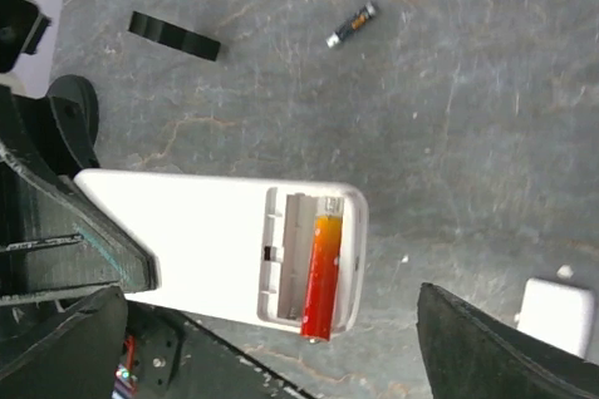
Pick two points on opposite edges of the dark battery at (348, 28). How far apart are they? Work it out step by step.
Actual span ≈ 4.4 cm
Endpoints: (328, 46), (376, 5)
Span in pixels = √((376 − 328)² + (46 − 5)²) = 63 px
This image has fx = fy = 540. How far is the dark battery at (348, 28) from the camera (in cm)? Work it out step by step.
Depth = focal length × actual span / span in pixels = 540 × 4.4 / 63 = 37.7 cm
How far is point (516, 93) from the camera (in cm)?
32.1
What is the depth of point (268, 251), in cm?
19.9
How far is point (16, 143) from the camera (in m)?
0.236
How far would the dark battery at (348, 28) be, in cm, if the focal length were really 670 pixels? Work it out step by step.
Depth = focal length × actual span / span in pixels = 670 × 4.4 / 63 = 46.8 cm
